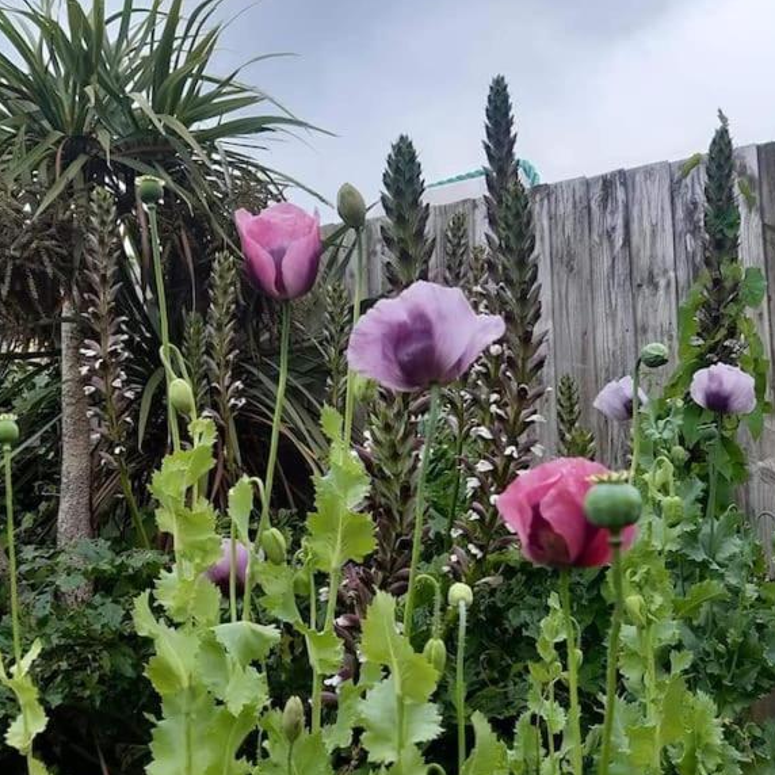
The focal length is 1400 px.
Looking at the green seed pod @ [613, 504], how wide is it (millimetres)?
33 mm
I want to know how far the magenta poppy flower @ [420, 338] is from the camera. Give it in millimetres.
1161 mm
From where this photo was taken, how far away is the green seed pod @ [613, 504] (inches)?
33 in
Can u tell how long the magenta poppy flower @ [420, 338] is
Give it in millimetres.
131 mm
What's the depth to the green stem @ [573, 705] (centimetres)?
100 cm
